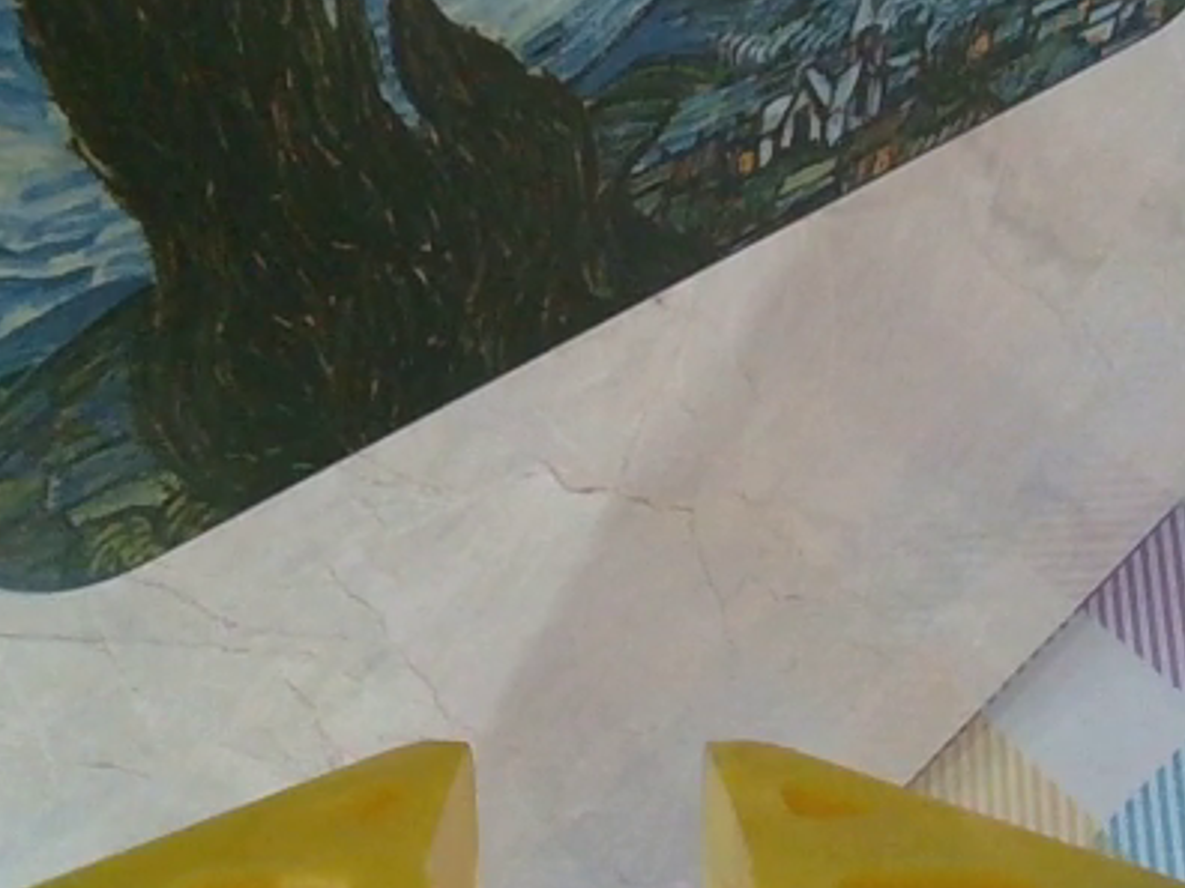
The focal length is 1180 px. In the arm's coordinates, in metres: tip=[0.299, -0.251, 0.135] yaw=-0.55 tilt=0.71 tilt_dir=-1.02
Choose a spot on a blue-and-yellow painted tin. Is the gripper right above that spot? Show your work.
Blue-and-yellow painted tin: pixel (390, 25)
Going straight down, the gripper lands at: (333, 487)
Gap right in the picture ≈ 0.012 m
Gap up in the picture ≈ 0.047 m
Picture right, in the arm's axes = (cos(yaw), sin(yaw)) = (cos(-0.55), sin(-0.55)) = (0.853, -0.523)
Picture up, in the arm's axes = (-sin(yaw), cos(yaw)) = (0.523, 0.853)
Move = gap right × picture right + gap up × picture up = 0.012 × (0.853, -0.523) + 0.047 × (0.523, 0.853) = (0.035, 0.034) m
Target = tip + move = (0.299, -0.251) + (0.035, 0.034) = (0.334, -0.217) m
Length of the move = √(0.035² + 0.034²) = 0.049 m
Lined up (within 0.02 m)? 0.049 ≥ 0.02, so no
